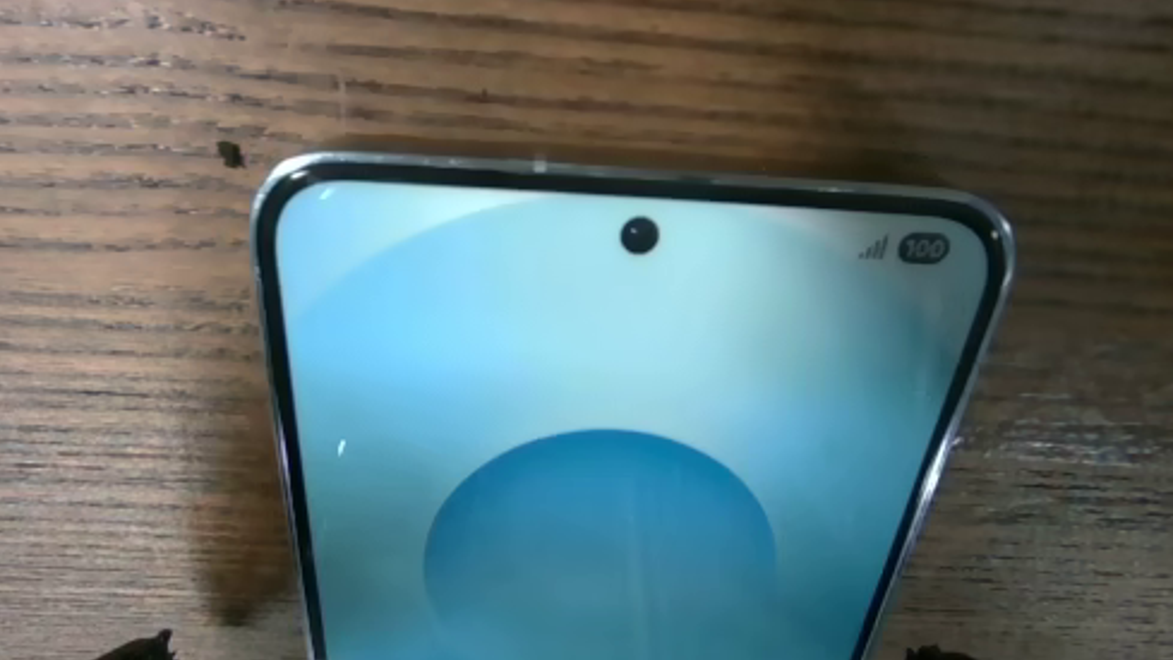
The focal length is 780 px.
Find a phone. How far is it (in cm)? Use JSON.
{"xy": [622, 370], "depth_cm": 8.0}
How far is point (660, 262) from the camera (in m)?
0.074
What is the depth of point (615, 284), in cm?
7.5
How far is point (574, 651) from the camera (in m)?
0.098
